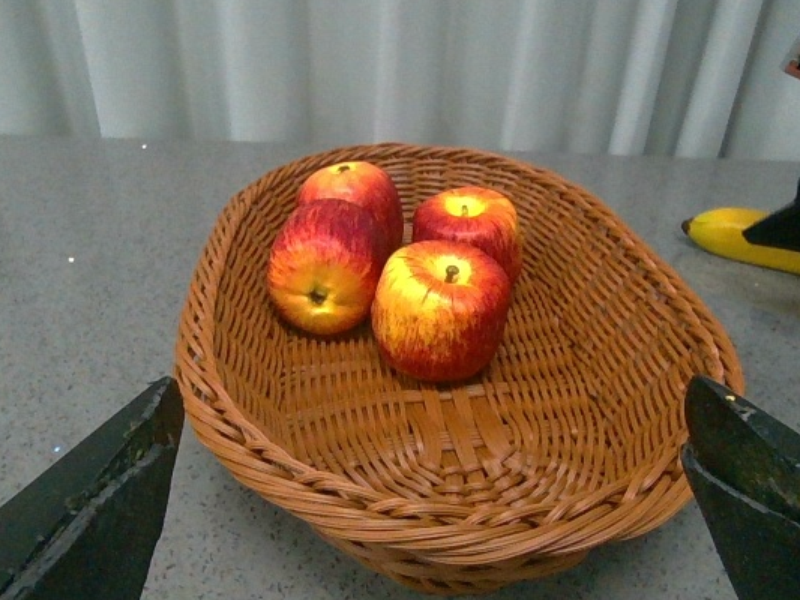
Q: How far off is the rough woven wicker basket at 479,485 from the fingertips in each gripper direction in centimetres? Roughly is fine.
A: right: 4 centimeters, then down: 14 centimeters, then forward: 9 centimeters
Q: Does the apple at 442,297 lie on the left-hand or right-hand side of the gripper?
A: right
Q: Tell me the distance from the viewpoint to the banana. [centimetres] Roughly is fine.
A: 45 centimeters
Q: How far in front of the tool tip does the apple at 442,297 sit along the tool axis, ignoring sideways offset in centimetres? Roughly is fine.
A: 15 centimeters
Q: Is the banana leftward or rightward of the gripper?
A: right
